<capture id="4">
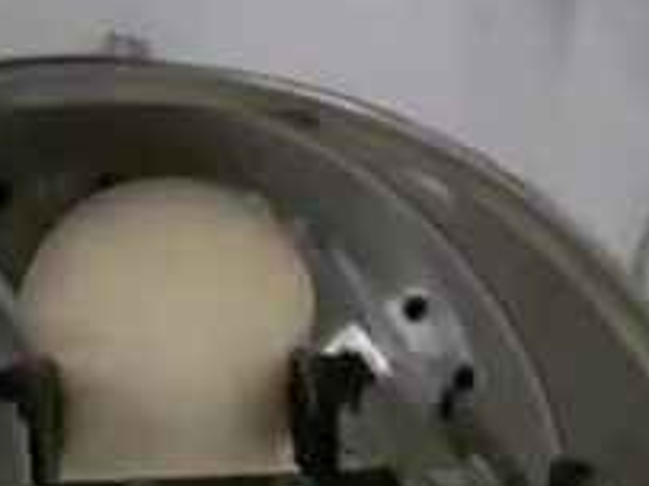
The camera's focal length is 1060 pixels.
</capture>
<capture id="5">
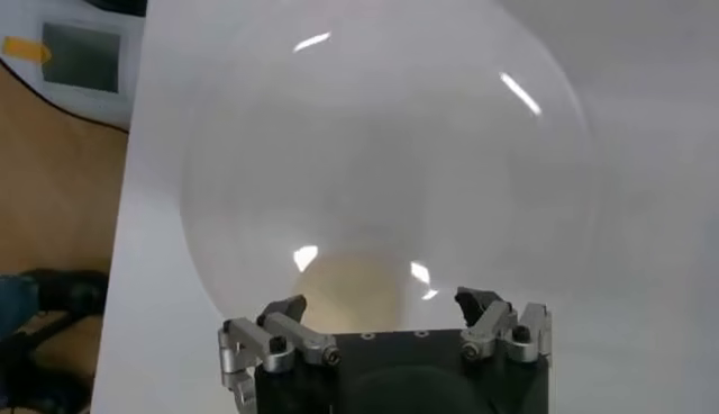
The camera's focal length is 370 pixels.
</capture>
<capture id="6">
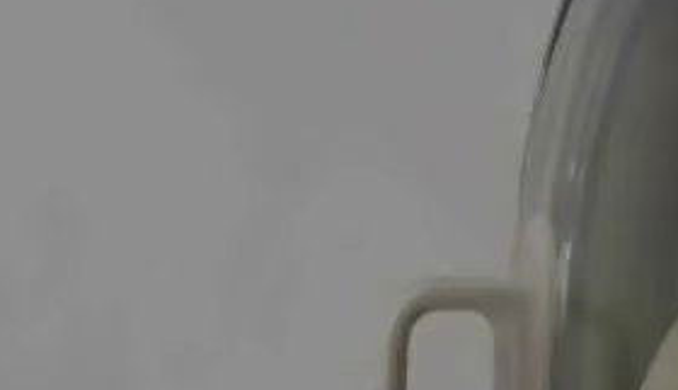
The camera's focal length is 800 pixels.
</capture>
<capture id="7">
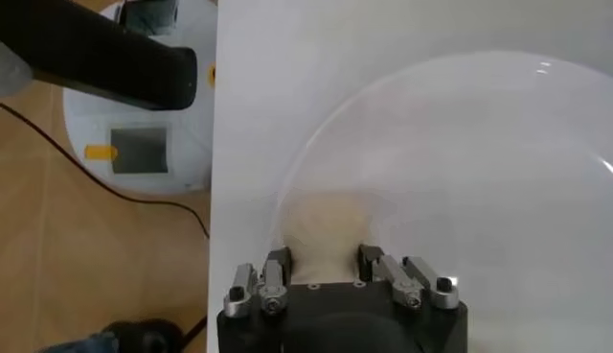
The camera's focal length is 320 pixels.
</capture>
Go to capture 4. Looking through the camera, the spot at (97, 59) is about 185 mm away.
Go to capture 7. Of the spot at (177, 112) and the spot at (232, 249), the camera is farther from the spot at (177, 112).
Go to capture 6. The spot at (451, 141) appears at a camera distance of 504 mm.
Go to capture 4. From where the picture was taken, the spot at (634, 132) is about 476 mm away.
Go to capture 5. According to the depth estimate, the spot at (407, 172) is 302 mm from the camera.
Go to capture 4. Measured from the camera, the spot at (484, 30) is 444 mm away.
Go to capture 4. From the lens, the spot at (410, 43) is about 433 mm away.
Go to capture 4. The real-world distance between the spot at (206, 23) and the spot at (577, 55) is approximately 160 mm.
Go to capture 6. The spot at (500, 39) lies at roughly 512 mm from the camera.
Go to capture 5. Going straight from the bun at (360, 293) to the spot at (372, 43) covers 195 mm.
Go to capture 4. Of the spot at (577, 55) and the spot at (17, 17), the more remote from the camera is the spot at (577, 55).
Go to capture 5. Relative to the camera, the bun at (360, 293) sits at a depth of 289 mm.
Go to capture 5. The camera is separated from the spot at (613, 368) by 314 mm.
